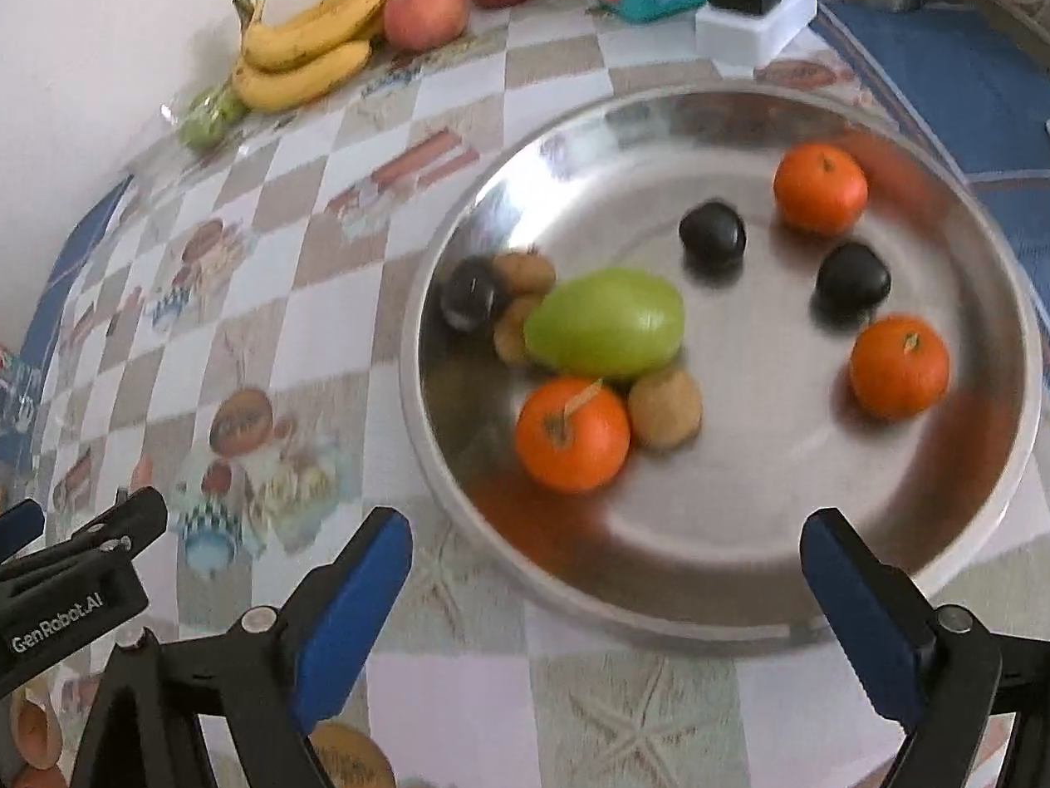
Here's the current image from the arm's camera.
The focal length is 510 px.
Query: Is the orange near (x=570, y=437) too wide for fingers limited to a 5 cm opening?
Result: No.
Query: Going from the orange near (x=570, y=437) to the round steel plate near (x=685, y=549), what are the camera-frame left/right, up/down and forward/back distances? Give it in centimeters. Count left and up and forward as positive.
Result: (-3.7, -3.8, 0.7)
